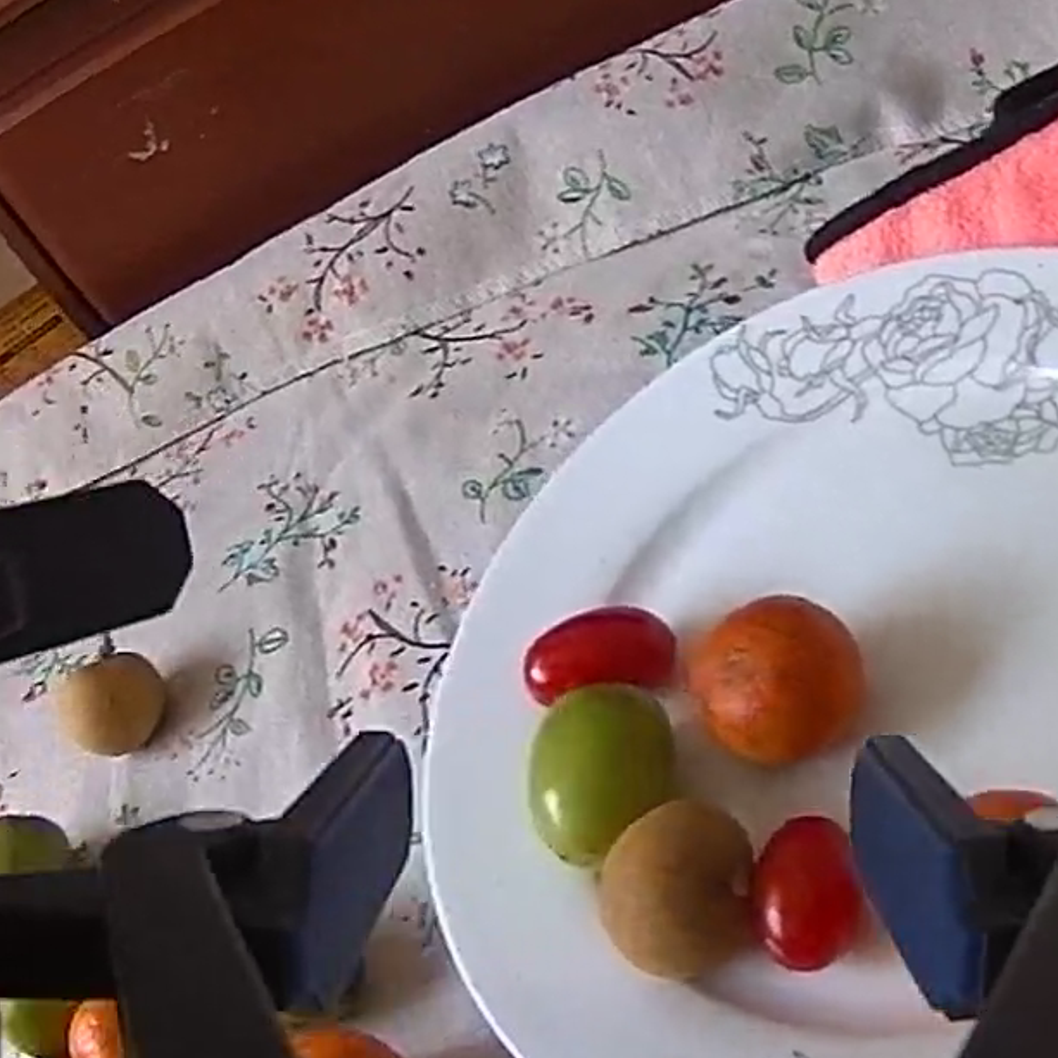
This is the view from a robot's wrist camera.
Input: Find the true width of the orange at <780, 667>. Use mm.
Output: 31 mm
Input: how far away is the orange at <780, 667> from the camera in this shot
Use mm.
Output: 222 mm
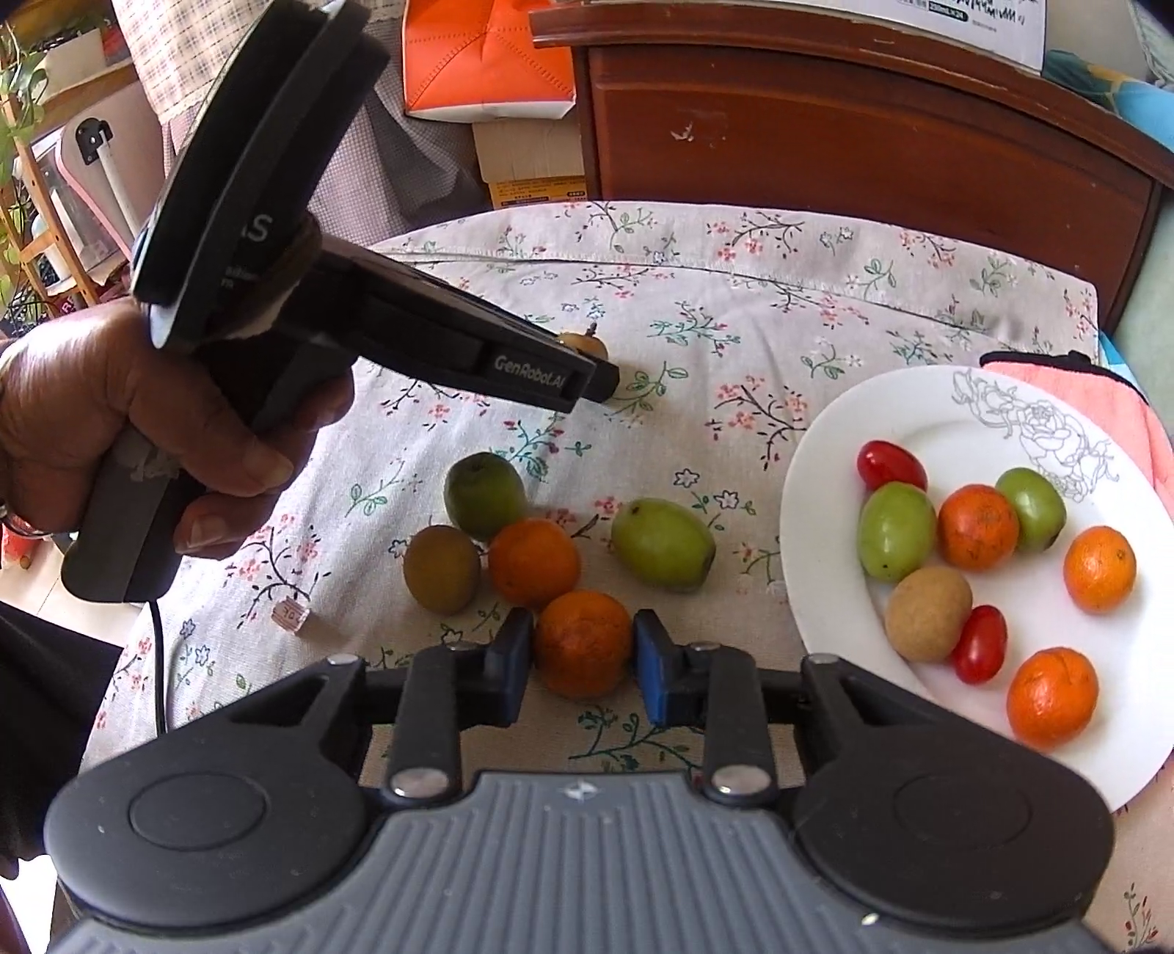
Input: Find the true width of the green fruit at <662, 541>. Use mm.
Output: 34 mm
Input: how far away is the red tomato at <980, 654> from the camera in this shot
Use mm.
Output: 126 mm
